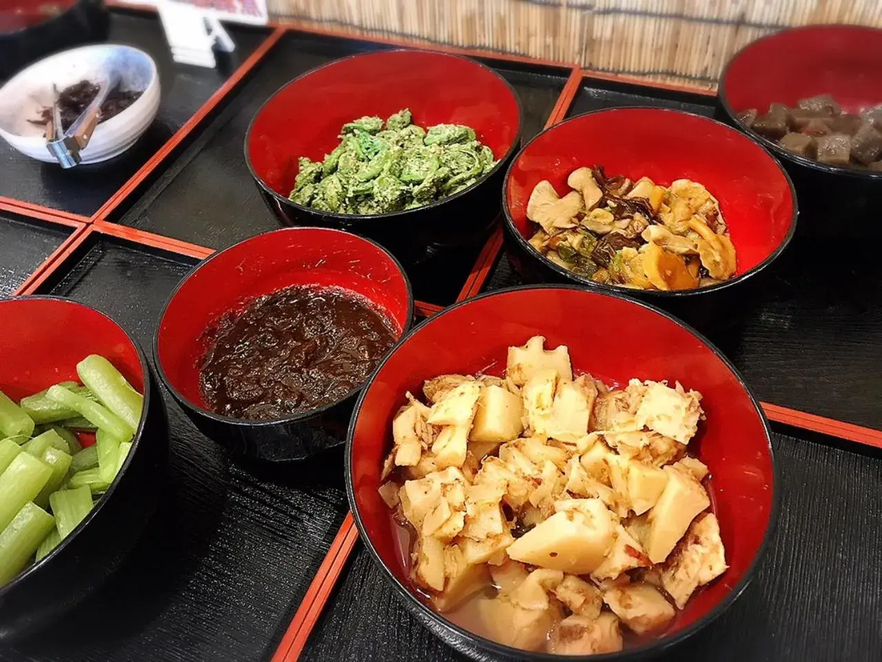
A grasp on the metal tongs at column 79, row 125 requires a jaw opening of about 1.4 inches.
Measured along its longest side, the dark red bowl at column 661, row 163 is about 7.2 inches.
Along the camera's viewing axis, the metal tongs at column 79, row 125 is 29.2 inches out.
